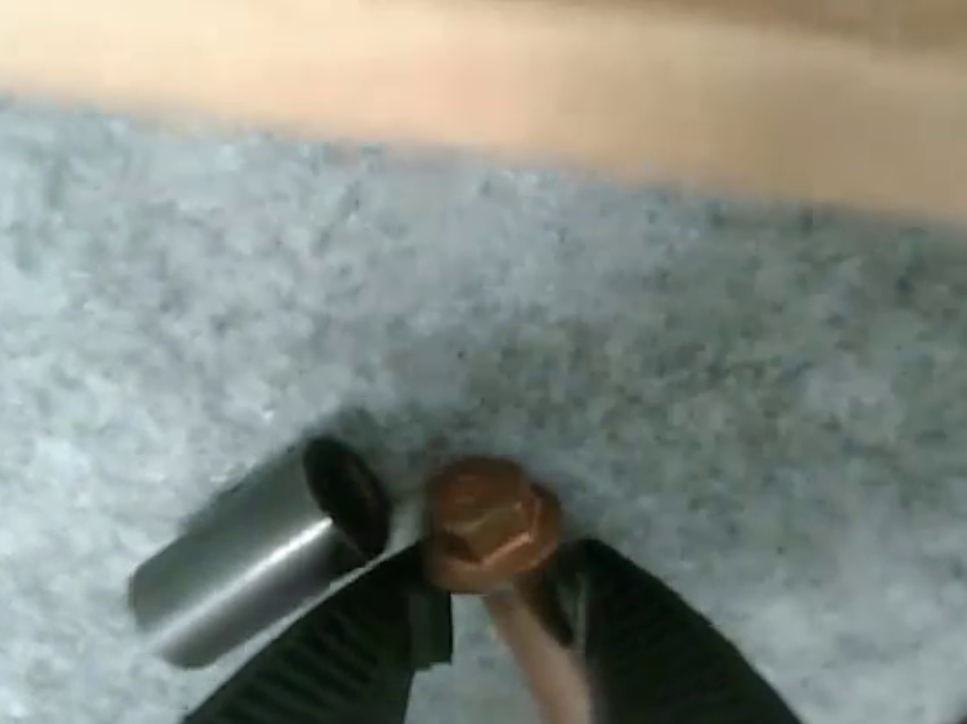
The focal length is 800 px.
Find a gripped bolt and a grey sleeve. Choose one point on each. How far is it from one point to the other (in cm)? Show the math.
Gripped bolt: pixel (492, 522), depth ≈ 10.2 cm
Grey sleeve: pixel (261, 552), depth ≈ 10.2 cm
Offset in the image plane ≈ 2.9 cm
Depth offset = 10.2 - 10.2 = 0.0 cm
Total distance = √(offset in the image plane² + depth offset²) = √(2.9² + 0.0²) = 2.9 cm
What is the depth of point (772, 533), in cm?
11.9
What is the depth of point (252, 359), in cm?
10.7
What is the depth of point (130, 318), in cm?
10.5
